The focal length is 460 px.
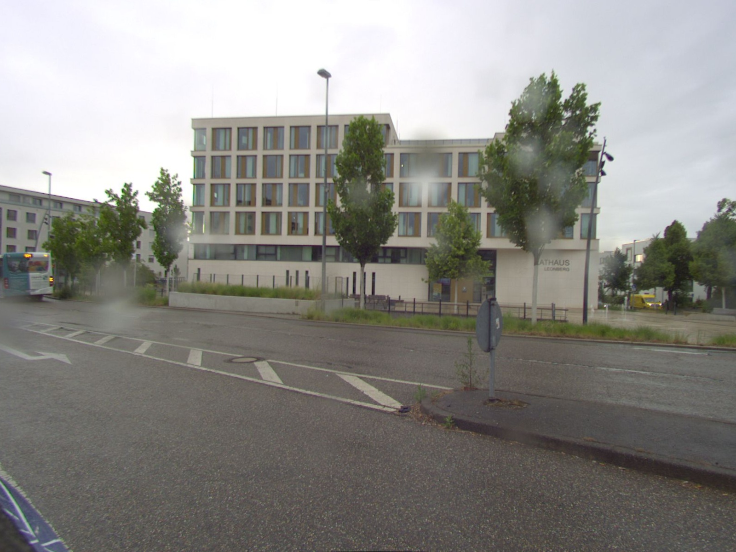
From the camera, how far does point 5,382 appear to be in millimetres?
7088

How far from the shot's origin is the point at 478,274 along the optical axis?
29.1 meters

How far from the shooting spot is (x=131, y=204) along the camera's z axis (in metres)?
29.9

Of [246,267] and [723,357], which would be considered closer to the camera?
[723,357]

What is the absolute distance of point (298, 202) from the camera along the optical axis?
2137 inches

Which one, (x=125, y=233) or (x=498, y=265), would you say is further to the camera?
(x=498, y=265)

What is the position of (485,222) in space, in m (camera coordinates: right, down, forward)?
(12.88, -5.70, 49.81)

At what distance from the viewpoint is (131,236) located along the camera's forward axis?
29.8 m

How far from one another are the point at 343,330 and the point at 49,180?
3627 cm

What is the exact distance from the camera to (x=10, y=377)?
296 inches

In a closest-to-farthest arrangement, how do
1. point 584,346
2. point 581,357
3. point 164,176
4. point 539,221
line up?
point 581,357
point 584,346
point 539,221
point 164,176

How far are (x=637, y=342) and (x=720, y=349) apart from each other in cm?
165

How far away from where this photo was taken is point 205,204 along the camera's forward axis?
2180 inches

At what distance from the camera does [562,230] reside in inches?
582

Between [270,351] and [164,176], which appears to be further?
[164,176]

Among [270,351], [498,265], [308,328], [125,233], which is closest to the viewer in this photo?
[270,351]

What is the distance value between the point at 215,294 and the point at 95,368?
14.9 metres

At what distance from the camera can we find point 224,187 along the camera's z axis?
55551 mm

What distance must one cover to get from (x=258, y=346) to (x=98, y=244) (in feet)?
89.1

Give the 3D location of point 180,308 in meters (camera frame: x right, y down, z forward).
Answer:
(-9.67, 1.64, 23.95)

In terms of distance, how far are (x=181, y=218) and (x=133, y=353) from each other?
17.6 m

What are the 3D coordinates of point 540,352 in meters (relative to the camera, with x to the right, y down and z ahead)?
(3.69, 1.59, 9.72)

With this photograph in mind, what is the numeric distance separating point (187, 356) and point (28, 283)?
2626 centimetres
